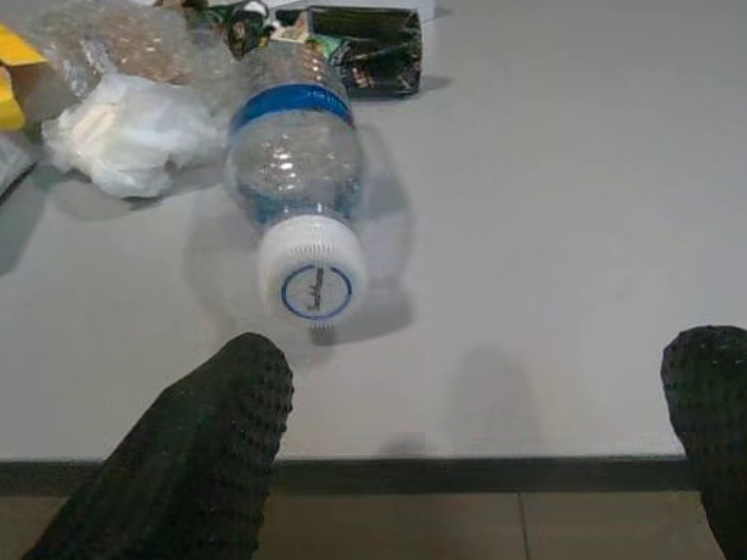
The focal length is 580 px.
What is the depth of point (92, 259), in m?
0.223
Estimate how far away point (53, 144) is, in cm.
24.9
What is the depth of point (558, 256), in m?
0.221
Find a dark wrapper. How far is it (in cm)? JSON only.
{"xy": [361, 38], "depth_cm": 31.4}
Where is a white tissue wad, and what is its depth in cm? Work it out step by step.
Pixel: (125, 132)
Opposite edges: (80, 172), (198, 91)
Apparent span = sqrt((198 - 80)^2 + (172 - 91)^2) = 143 px
Real span ≈ 6.2 cm
Distance = focal length * real span / apparent span = 580 * 6.2 / 143 = 25.1 cm
